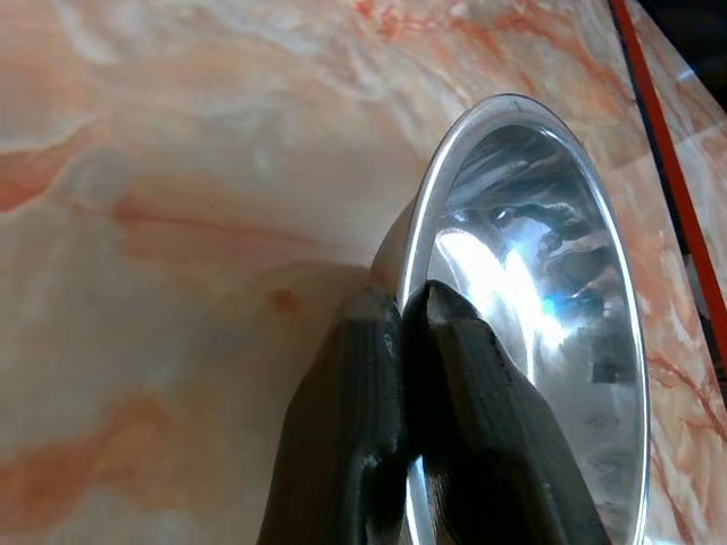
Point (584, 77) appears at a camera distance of 0.471 m.
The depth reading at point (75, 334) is 0.120 m.
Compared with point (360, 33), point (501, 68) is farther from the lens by 0.101 m.
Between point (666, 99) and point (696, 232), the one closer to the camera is point (696, 232).
